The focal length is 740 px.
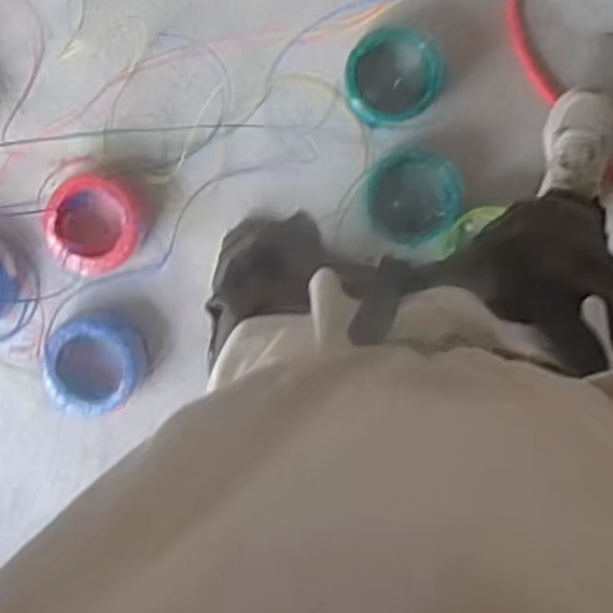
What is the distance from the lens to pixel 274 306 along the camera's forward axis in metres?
0.70

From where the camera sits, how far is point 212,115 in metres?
1.37

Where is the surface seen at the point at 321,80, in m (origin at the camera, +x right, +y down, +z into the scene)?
(0.026, -0.421, 1.331)

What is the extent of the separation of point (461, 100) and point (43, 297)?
3.026 ft

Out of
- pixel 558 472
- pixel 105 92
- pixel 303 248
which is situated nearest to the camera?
pixel 558 472

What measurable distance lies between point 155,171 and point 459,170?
0.58 m

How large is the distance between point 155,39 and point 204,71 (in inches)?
4.82

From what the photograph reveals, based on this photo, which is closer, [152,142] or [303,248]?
[303,248]

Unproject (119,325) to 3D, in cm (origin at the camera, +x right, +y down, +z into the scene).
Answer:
(-37.4, 3.5, 144.0)

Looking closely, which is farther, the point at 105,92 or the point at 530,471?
the point at 105,92

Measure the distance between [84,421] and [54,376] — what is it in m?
0.11

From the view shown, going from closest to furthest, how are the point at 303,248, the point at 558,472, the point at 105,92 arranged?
1. the point at 558,472
2. the point at 303,248
3. the point at 105,92

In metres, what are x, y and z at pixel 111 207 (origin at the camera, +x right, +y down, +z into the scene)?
(-0.378, -0.193, 1.376)

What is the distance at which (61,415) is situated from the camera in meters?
1.50

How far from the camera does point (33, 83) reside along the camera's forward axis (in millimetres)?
1402

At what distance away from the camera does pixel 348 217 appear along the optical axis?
55.74 inches

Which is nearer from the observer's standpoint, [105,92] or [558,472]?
[558,472]

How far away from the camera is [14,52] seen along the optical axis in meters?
1.38

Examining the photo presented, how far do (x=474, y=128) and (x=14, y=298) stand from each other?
3.189ft

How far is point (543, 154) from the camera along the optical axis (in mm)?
1372

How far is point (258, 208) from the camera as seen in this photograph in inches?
55.51

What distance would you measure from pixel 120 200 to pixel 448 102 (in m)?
0.65

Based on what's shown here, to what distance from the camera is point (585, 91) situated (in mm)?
1272
